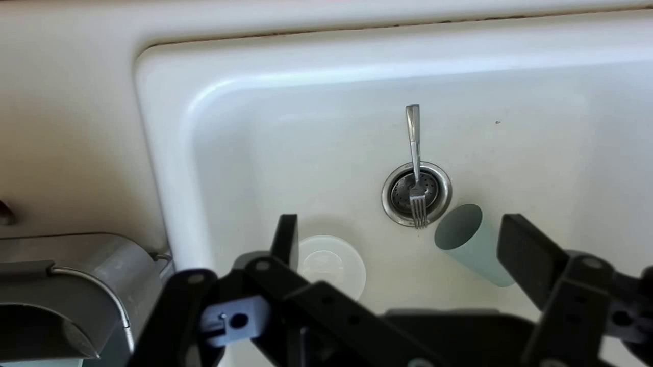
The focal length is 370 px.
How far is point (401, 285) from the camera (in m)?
0.633
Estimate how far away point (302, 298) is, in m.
0.092
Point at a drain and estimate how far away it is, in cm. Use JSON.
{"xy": [402, 194], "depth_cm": 59.1}
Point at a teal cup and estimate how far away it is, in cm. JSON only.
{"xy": [476, 250], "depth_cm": 53.2}
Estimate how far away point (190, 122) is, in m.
0.378
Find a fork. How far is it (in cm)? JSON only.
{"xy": [416, 166], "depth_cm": 57.4}
